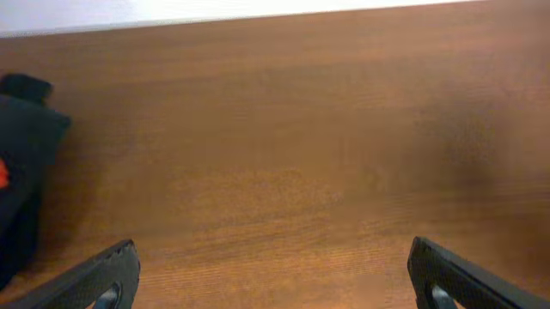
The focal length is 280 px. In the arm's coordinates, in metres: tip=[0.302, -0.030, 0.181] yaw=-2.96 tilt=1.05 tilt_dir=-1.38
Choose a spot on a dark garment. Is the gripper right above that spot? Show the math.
Dark garment: pixel (21, 172)
Spot straight below the gripper: (278, 308)
Offset right in the picture ≈ -0.238 m
Offset up in the picture ≈ 0.103 m
Picture right, in the arm's axes = (cos(yaw), sin(yaw)) = (cos(-2.96), sin(-2.96)) = (-0.984, -0.181)
Picture up, in the arm's axes = (-sin(yaw), cos(yaw)) = (0.181, -0.984)
Move = offset right * picture right + offset up * picture up = -0.238 * (-0.984, -0.181) + 0.103 * (0.181, -0.984) = (0.253, -0.058) m
Target = tip + move = (0.302, -0.030) + (0.253, -0.058) = (0.555, -0.088) m
Distance to move = sqrt(0.253^2 + (-0.058)^2) = 0.260 m
Lined up (within 0.02 m)? 0.260 >= 0.02, so no
